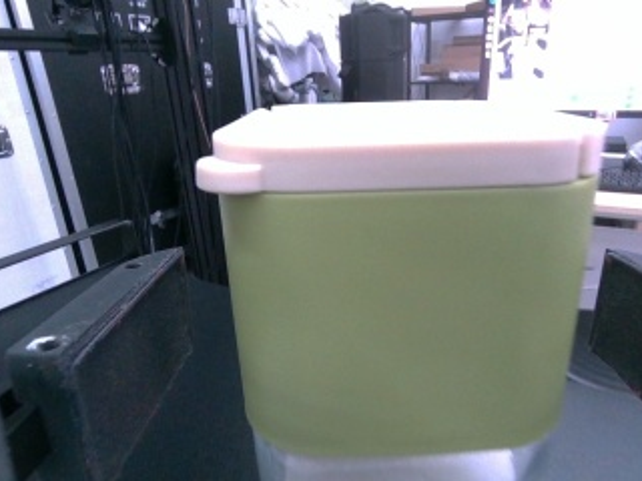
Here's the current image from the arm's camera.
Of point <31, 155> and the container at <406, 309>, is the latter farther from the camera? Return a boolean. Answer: false
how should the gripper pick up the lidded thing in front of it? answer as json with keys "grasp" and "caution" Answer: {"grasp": "close the jaws evenly on the two opposite sides of the green body, below the lid", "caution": "don't lift by the lid or its tab, since it may come off, and keep it upright in case there's something inside"}
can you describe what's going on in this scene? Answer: a gripper's dark jaws are open on either side of a green container with a pale lid, which takes up most of the view. behind it there are black panels and cables on the left, shelves with boxes at the back, and a bright screen and desk on the right.
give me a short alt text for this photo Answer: a green container with a pale pinkish-white lid sits between two dark gripper jaws in a cluttered workspace.
